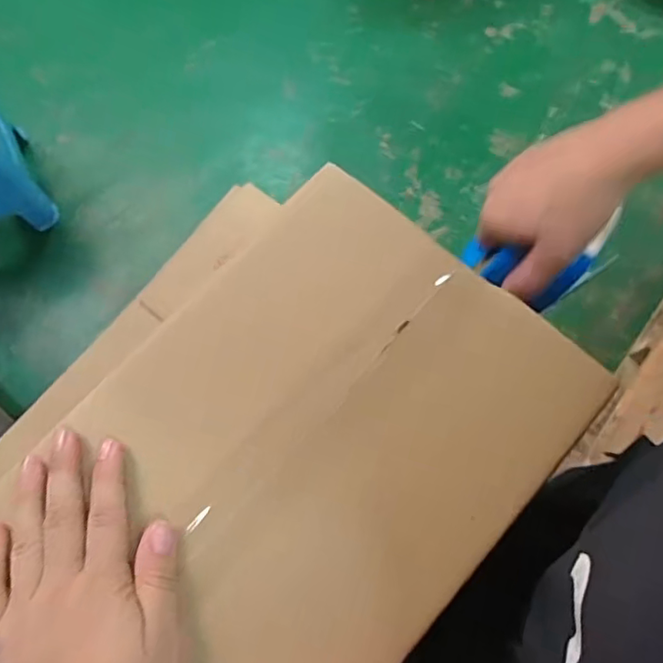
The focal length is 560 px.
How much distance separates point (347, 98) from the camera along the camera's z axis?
5.078 feet

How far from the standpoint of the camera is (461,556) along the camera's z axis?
305 mm

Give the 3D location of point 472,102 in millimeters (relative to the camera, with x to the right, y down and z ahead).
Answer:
(376, -613, 1523)

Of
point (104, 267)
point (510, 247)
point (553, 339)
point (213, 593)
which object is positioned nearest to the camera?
point (213, 593)

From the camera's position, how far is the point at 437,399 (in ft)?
1.059

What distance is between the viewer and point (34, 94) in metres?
1.483

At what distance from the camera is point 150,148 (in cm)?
147.3

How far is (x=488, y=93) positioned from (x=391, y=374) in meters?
1.435

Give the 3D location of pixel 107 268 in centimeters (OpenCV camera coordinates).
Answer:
(-59.6, -16.5, 145.2)

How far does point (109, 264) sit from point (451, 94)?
1019 mm

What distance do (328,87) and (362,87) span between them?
96 mm

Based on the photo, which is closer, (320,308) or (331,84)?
(320,308)

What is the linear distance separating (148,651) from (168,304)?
490 millimetres

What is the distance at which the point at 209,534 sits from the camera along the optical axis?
0.299 meters

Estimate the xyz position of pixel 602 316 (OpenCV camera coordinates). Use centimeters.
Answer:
(65.7, -3.5, 138.5)

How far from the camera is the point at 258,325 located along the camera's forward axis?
0.332 m

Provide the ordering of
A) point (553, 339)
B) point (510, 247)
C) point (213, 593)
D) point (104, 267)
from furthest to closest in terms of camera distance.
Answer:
point (104, 267) > point (510, 247) > point (553, 339) > point (213, 593)

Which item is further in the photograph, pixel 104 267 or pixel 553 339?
pixel 104 267

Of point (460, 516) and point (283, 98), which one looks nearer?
point (460, 516)

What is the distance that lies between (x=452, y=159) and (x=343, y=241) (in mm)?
1225

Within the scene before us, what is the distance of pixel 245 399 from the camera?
12.53 inches

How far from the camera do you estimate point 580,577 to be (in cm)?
24.5

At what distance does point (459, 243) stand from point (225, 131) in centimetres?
69.6
